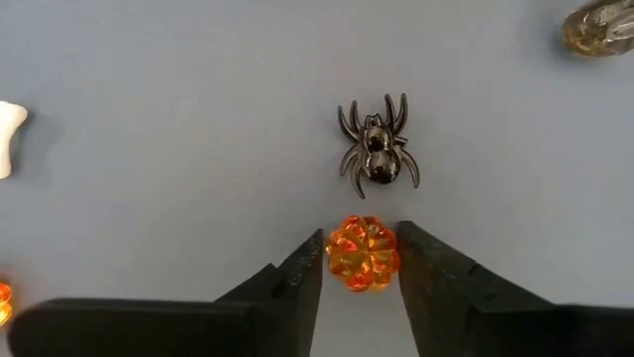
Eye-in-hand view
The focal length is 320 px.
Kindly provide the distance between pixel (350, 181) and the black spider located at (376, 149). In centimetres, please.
1.4 centimetres
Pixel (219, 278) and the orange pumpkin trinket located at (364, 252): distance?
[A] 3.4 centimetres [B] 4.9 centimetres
B
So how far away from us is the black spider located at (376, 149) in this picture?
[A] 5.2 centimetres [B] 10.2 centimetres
B
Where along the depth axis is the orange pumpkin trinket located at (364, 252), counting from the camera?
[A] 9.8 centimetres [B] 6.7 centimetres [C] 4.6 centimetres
A
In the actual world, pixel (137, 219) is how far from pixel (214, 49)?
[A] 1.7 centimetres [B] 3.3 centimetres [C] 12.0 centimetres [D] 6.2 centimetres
D
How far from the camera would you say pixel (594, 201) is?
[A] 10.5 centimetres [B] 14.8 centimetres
A
